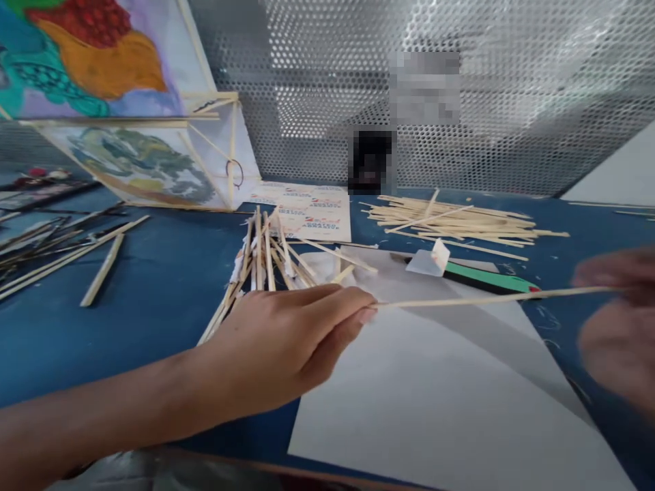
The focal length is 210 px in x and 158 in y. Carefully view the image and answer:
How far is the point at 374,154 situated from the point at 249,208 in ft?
1.094

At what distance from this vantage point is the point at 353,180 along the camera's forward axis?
480mm

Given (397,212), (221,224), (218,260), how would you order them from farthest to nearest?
(397,212) > (221,224) > (218,260)

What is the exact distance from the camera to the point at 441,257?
0.917ft

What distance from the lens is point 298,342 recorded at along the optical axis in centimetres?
11.0

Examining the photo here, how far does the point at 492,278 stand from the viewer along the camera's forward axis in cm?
27.7

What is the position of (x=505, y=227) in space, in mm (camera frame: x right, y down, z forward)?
(329, -44, 401)

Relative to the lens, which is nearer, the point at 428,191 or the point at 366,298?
the point at 366,298

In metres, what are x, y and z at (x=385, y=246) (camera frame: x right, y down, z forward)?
(0.094, 0.002, 0.346)

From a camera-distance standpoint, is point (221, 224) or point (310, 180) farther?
point (310, 180)

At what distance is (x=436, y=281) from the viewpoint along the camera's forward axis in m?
0.288

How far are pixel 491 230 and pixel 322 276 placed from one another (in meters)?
0.335

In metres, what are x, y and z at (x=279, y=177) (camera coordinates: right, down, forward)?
(-0.128, -0.238, 0.553)

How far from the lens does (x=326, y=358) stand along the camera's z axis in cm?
12.3

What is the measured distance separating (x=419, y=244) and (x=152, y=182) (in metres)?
0.473

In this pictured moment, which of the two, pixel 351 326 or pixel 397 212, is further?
pixel 397 212

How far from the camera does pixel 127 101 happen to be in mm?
234

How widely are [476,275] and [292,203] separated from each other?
364 mm

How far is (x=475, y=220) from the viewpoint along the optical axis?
409 millimetres

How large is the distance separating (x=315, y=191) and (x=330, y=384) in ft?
1.546

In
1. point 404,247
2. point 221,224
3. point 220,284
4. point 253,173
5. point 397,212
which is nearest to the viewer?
point 220,284

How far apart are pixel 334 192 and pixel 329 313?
44.8 centimetres

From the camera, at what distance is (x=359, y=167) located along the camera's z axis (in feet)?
1.591
